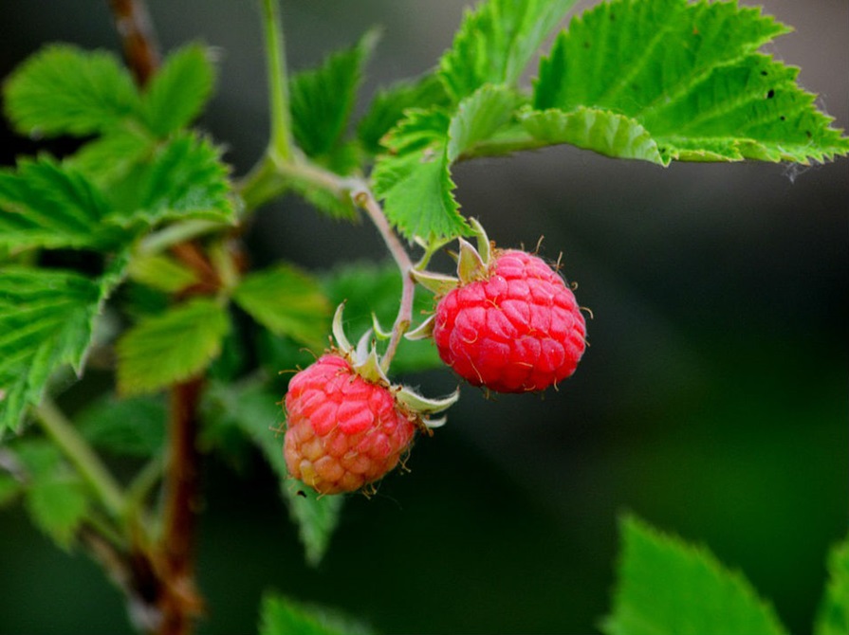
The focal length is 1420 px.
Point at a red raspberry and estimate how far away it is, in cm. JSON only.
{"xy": [511, 327], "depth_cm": 15.1}
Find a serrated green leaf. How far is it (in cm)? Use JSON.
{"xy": [269, 441], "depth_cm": 19.6}
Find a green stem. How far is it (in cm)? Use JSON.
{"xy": [82, 457], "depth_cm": 22.0}
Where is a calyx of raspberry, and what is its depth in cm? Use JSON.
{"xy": [378, 376], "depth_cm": 15.8}
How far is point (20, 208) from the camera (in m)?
0.172
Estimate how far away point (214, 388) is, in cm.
20.8
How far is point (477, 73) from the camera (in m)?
0.163
